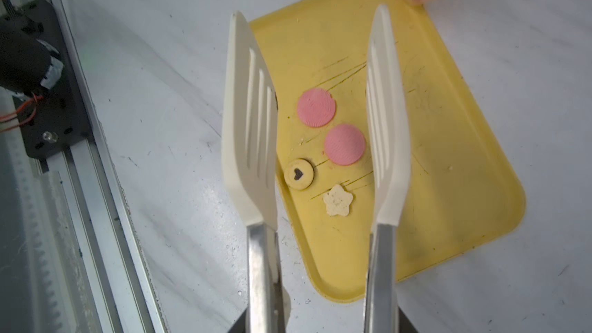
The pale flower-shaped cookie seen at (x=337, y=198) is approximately 3.0 cm in width.
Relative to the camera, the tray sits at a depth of 23.4 cm.
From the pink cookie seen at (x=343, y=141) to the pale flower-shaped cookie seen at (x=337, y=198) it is 5.8 cm.
